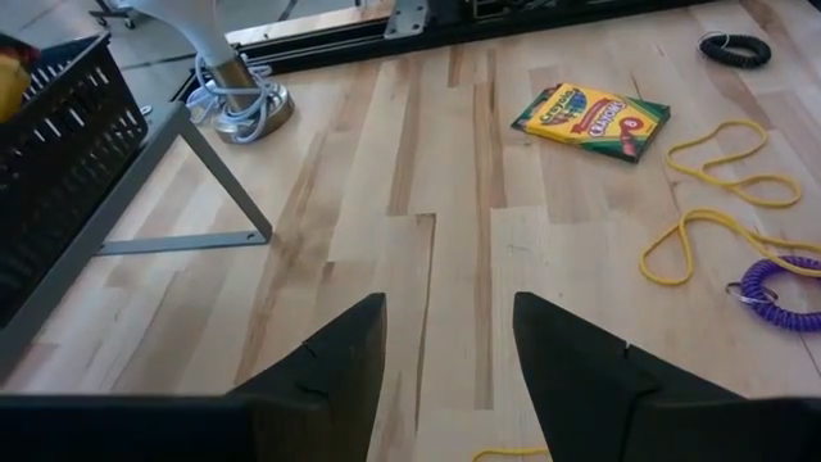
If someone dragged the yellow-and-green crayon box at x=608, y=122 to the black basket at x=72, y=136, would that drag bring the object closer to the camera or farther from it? closer
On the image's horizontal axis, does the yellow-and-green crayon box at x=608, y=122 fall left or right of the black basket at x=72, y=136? right
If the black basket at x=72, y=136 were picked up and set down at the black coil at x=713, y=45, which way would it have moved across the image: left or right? right
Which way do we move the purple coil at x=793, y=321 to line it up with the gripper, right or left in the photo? left
